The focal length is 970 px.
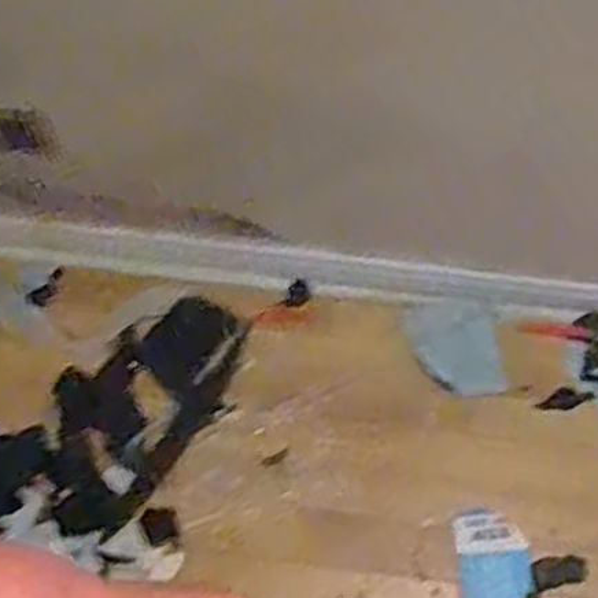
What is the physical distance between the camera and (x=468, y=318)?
1.48 m

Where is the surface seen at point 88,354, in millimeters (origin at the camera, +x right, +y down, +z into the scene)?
(-321, 82, 1526)

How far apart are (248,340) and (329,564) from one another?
1.129 ft

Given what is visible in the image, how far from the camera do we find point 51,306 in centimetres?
154.8

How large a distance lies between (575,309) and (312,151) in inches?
18.35

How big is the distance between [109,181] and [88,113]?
120 mm

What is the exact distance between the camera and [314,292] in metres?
1.50

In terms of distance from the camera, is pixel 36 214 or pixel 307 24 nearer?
pixel 307 24

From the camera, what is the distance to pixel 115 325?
1520 mm

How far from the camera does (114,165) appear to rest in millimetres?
1402

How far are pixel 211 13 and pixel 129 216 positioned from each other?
0.39 metres

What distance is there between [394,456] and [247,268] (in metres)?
0.36

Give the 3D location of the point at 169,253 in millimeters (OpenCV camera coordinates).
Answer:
(-198, -72, 1499)

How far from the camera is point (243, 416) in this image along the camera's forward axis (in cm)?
147.0

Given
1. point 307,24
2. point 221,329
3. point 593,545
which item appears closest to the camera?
point 307,24

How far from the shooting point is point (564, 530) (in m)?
1.38

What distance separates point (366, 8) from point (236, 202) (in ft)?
1.29

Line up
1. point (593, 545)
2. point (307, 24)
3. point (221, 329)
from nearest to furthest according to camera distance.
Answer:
point (307, 24) < point (593, 545) < point (221, 329)

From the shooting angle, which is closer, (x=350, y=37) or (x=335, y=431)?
(x=350, y=37)

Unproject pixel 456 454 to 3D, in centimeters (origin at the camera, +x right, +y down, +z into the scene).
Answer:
(22.9, 22.3, 144.0)

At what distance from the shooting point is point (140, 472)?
56.67 inches

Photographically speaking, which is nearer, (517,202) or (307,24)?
(307,24)

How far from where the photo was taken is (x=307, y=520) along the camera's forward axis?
140.7 centimetres
